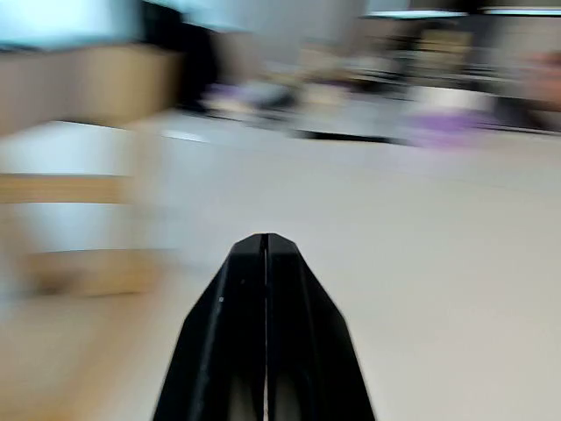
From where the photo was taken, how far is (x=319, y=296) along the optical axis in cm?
6.7

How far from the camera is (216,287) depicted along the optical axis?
7.0cm

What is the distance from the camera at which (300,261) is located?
0.252 feet

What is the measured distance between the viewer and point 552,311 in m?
0.27

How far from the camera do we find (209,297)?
67 mm

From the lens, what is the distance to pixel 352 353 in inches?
2.33
